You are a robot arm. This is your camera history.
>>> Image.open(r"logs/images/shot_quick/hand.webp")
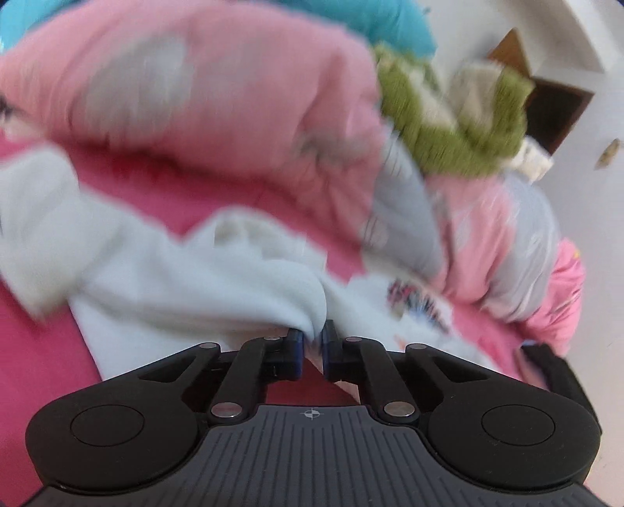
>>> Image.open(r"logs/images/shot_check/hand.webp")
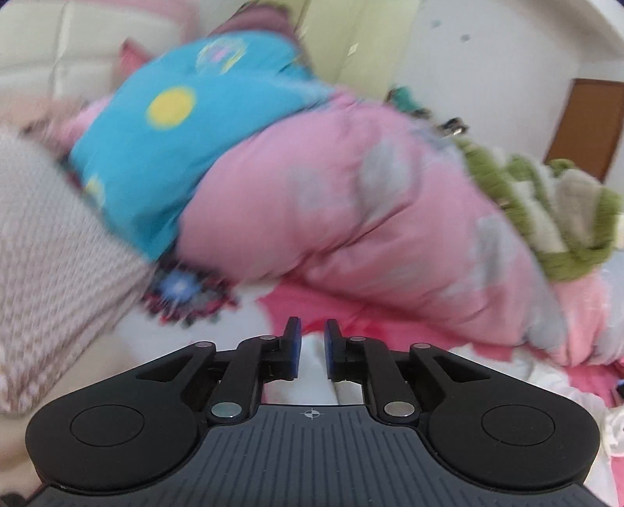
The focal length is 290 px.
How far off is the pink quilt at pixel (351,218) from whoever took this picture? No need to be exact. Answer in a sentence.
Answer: The image puts the pink quilt at pixel (351,218) at a depth of 0.33 metres.
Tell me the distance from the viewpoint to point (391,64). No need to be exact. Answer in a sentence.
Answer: Point (391,64) sits 1.56 metres from the camera.
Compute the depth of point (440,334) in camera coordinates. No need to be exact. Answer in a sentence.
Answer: Point (440,334) sits 0.37 metres from the camera.
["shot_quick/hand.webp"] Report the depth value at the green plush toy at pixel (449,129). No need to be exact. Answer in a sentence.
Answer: The depth of the green plush toy at pixel (449,129) is 0.31 metres.
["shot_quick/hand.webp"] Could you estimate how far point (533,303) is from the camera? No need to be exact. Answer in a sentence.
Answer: Point (533,303) has a depth from the camera of 0.55 metres.
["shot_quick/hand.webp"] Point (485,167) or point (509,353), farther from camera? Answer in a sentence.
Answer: Between point (509,353) and point (485,167), the one that lies farther from the camera is point (509,353).
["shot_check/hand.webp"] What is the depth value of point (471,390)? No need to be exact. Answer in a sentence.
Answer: From the lens, point (471,390) is about 0.06 metres away.
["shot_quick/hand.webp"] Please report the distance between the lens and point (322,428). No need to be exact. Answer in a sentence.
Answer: From where the picture was taken, point (322,428) is about 0.06 metres away.
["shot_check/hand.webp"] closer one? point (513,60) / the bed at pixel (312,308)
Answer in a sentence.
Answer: Of the two, point (513,60) and the bed at pixel (312,308), the one nearest the camera is the bed at pixel (312,308).
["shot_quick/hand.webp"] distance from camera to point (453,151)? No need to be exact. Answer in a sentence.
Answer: Along the camera's viewing axis, point (453,151) is 0.32 metres out.
